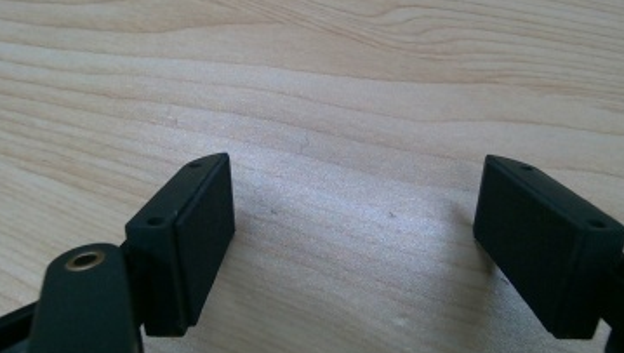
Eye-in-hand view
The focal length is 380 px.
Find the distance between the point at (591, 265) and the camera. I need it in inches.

2.5

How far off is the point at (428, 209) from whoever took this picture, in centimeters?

11.4

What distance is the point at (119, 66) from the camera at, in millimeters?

135

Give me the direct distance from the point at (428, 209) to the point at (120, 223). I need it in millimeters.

93

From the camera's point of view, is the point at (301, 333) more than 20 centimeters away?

no

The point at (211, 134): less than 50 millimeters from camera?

no

